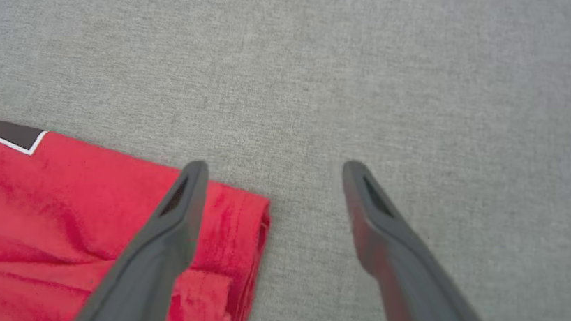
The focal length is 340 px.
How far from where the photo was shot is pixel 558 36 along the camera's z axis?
0.696ft

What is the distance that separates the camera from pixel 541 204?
0.187 metres

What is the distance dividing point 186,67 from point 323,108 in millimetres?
93

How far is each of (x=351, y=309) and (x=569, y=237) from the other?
4.79 inches

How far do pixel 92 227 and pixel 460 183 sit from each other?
20.9 centimetres

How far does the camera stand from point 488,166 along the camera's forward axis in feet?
0.633

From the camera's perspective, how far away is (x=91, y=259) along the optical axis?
190 mm

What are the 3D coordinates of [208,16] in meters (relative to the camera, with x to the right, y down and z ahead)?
(-0.053, -0.099, 0.227)

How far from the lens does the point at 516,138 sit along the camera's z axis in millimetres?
196

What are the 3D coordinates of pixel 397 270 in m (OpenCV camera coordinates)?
(0.024, 0.023, 0.074)

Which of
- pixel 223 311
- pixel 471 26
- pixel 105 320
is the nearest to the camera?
pixel 105 320

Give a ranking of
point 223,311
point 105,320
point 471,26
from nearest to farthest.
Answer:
point 105,320 → point 223,311 → point 471,26

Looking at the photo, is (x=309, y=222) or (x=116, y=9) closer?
(x=309, y=222)

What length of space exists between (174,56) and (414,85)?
15.3cm

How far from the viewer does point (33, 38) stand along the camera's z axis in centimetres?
23.4

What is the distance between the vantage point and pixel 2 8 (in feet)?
0.809

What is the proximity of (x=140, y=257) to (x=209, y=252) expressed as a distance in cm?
11.3

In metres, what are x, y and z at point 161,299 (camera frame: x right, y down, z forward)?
(-0.026, 0.029, 0.071)

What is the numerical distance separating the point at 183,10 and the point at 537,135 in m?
0.234

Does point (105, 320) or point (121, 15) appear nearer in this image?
point (105, 320)

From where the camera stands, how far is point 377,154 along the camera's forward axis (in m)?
0.197

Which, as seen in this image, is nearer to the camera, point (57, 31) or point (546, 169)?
point (546, 169)

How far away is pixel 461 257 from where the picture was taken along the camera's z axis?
183 millimetres
